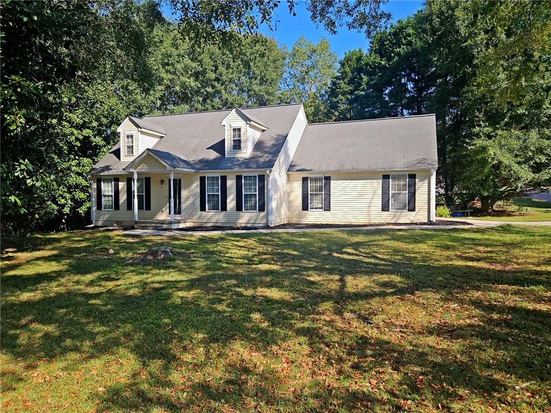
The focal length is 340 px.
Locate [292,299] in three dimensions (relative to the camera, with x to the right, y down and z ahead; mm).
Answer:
(252, 1389, 5098)

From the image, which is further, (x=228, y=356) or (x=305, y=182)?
(x=305, y=182)

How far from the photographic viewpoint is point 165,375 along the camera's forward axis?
3.16 meters

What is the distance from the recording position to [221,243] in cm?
1054

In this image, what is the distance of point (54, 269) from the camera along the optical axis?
7.40 meters

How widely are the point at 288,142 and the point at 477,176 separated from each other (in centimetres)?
976

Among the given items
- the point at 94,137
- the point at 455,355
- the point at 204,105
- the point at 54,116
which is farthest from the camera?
the point at 204,105

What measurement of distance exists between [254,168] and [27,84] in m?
10.0

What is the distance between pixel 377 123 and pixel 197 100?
63.5ft

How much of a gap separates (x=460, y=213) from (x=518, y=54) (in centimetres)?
1305

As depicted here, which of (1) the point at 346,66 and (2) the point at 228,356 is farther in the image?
(1) the point at 346,66

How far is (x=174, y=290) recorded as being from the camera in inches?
224

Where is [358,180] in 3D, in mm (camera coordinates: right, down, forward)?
(3739, -1157, 15508)

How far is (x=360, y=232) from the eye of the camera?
12.1 metres

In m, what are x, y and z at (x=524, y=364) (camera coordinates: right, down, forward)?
(2.30, 1.46, 3.16)

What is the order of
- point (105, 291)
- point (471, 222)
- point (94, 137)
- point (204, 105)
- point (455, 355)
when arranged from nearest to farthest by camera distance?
point (455, 355)
point (105, 291)
point (471, 222)
point (94, 137)
point (204, 105)

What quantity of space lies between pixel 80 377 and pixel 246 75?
3557cm

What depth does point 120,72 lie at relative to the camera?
432 inches

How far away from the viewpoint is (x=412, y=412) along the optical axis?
2621 mm

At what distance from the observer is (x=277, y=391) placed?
2928mm

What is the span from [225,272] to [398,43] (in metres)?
30.7

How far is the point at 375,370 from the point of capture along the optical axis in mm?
3195

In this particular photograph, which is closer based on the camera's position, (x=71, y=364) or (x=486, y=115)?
(x=71, y=364)
